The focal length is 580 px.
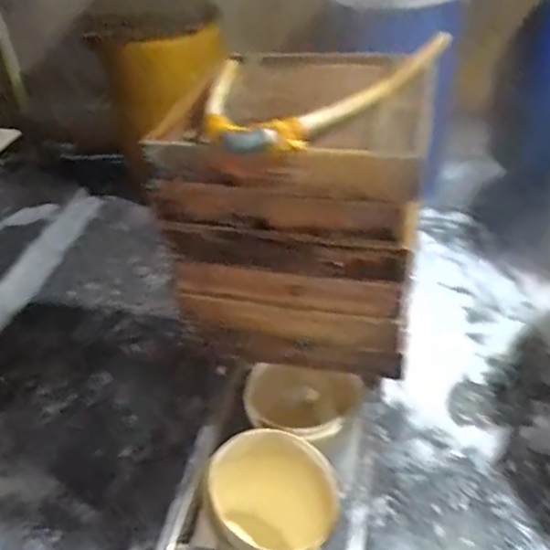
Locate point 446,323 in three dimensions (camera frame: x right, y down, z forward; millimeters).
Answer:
(640, 183, 2163)

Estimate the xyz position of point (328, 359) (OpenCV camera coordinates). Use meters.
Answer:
(0.136, 0.214, 1.469)

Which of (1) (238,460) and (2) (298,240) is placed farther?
(1) (238,460)

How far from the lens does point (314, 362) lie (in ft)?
4.902

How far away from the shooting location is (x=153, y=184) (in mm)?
1198

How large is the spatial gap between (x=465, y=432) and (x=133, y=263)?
1.597 m

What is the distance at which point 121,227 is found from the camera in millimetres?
2654

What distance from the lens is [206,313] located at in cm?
149.5

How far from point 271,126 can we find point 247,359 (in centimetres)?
70.8

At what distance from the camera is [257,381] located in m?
1.570

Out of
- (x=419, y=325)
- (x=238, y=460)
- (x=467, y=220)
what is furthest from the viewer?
(x=467, y=220)

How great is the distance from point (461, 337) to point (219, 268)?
3.738 feet

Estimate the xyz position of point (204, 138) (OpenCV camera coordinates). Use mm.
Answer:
(-141, -272, 1154)

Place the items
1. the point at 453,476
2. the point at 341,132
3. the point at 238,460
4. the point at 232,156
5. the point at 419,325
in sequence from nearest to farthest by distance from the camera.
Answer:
1. the point at 232,156
2. the point at 341,132
3. the point at 238,460
4. the point at 453,476
5. the point at 419,325

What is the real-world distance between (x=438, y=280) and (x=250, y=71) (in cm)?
120.9

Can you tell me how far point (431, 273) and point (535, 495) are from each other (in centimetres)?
90.4

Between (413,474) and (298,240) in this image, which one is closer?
(298,240)

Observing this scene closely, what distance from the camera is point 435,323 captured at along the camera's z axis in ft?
7.089

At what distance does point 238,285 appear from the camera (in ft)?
4.606

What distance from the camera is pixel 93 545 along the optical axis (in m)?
1.618

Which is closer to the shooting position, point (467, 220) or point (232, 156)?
point (232, 156)

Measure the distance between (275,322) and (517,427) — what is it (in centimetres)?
93.7

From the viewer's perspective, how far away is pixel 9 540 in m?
1.678
